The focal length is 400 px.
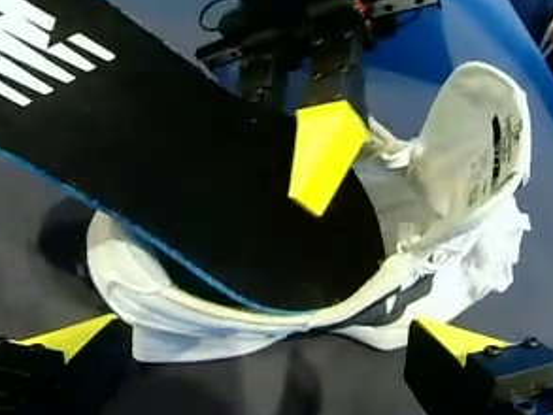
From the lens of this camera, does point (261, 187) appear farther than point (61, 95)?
Yes

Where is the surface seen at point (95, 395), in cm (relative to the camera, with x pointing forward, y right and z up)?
(8.2, -4.3, -4.6)

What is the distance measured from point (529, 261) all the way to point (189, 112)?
33.4cm

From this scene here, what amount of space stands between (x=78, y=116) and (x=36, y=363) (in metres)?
0.06

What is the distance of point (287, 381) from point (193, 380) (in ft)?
0.18

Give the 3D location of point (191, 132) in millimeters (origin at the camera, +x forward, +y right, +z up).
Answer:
(114, -25, 22)

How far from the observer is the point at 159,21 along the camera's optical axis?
1.154 ft

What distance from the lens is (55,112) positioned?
0.08 m

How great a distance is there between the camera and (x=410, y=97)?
0.38 m

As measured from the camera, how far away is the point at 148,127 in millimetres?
103

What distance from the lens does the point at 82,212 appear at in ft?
0.81

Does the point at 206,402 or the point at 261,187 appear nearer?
the point at 261,187

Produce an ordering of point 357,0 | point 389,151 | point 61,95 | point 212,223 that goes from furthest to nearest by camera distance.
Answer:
point 389,151 → point 357,0 → point 212,223 → point 61,95

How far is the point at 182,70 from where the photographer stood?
115 millimetres

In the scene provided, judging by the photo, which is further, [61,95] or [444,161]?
[444,161]

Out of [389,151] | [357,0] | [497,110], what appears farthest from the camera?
[389,151]

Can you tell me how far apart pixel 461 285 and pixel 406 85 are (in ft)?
0.82

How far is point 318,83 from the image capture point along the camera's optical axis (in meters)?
0.15

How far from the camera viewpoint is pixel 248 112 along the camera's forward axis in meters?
0.14

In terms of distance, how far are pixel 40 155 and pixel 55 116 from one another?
0.01 meters

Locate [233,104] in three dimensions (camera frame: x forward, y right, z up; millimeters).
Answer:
(130, -15, 34)

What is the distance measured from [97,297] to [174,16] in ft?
0.93

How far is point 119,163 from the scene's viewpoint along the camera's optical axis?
0.09 meters
